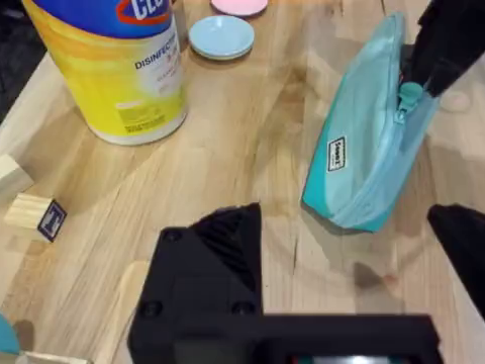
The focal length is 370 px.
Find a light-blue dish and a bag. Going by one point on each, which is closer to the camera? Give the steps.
Light-blue dish: at (221, 33), depth ≈ 46.0 cm
Bag: at (381, 112), depth ≈ 29.2 cm
Compare the depths: 29.2 < 46.0
Closer: bag
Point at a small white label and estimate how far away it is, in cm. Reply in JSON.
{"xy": [338, 145], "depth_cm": 33.1}
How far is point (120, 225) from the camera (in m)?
0.329
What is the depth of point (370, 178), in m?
0.282
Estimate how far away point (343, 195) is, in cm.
30.4
